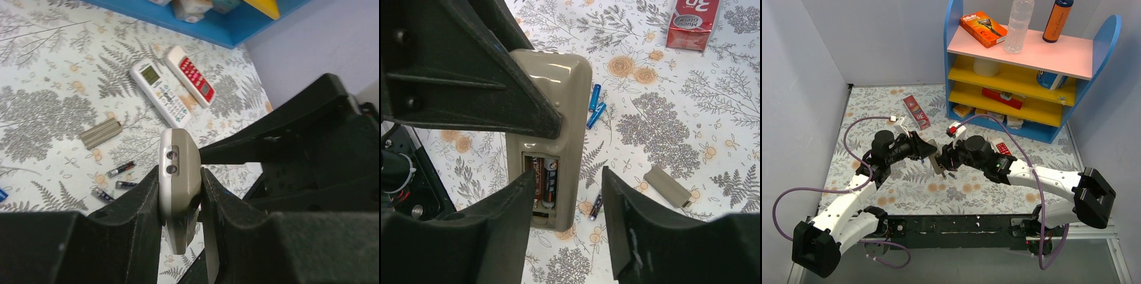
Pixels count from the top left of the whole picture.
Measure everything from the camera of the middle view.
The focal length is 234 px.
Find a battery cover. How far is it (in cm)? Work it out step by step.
Pixel: (668, 186)
Edges: (662, 196), (674, 180)
Apparent span = sqrt((674 - 662)^2 + (196 - 180)^2) = 20 px
True span ≈ 2.5 cm
Distance from the camera = focal length * true span / apparent span = 234 * 2.5 / 20 = 29.2 cm
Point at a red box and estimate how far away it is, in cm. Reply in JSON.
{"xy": [693, 21], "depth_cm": 31.8}
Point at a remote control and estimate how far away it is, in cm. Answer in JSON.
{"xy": [570, 118], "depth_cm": 12.7}
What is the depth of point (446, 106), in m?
0.117
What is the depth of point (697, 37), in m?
0.314
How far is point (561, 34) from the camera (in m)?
0.410
